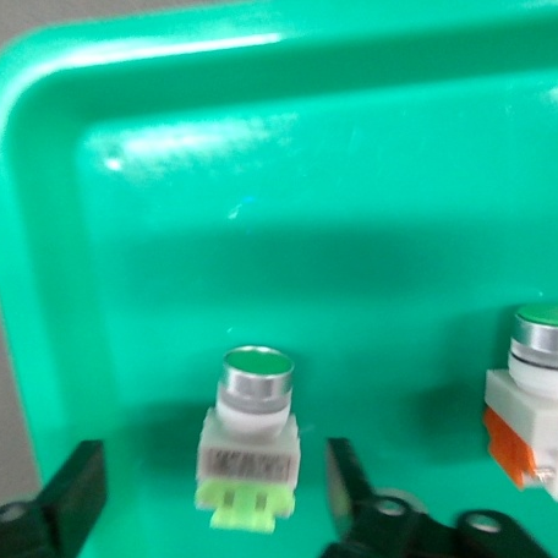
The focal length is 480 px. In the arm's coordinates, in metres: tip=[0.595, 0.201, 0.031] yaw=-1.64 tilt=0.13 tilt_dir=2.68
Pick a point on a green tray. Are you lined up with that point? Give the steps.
Green tray: pixel (338, 184)
Where the gripper would land: (218, 468)
Error right in the picture ≈ 0.044 m
Error up in the picture ≈ 0.099 m
Picture right, in the arm's axes = (cos(yaw), sin(yaw)) = (cos(-1.64), sin(-1.64)) = (-0.069, -0.998)
Picture up, in the arm's axes = (-sin(yaw), cos(yaw)) = (0.998, -0.069)
Move = error right × picture right + error up × picture up = 0.044 × (-0.069, -0.998) + 0.099 × (0.998, -0.069) = (0.096, -0.051) m
Target = tip + move = (0.595, 0.201) + (0.096, -0.051) = (0.691, 0.150) m
Distance to move = √(0.096² + (-0.051)²) = 0.109 m
Lined up (within 0.02 m)? 0.109 ≥ 0.02, so no
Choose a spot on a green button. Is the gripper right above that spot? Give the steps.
Green button: pixel (551, 315)
Where the gripper would land: (218, 468)
Error right in the picture ≈ 0.119 m
Error up in the picture ≈ 0.052 m
Picture right, in the arm's axes = (cos(yaw), sin(yaw)) = (cos(-1.64), sin(-1.64)) = (-0.069, -0.998)
Picture up, in the arm's axes = (-sin(yaw), cos(yaw)) = (0.998, -0.069)
Move = error right × picture right + error up × picture up = 0.119 × (-0.069, -0.998) + 0.052 × (0.998, -0.069) = (0.044, -0.122) m
Target = tip + move = (0.595, 0.201) + (0.044, -0.122) = (0.639, 0.079) m
Distance to move = √(0.044² + (-0.122)²) = 0.130 m
Lined up (within 0.02 m)? 0.130 ≥ 0.02, so no
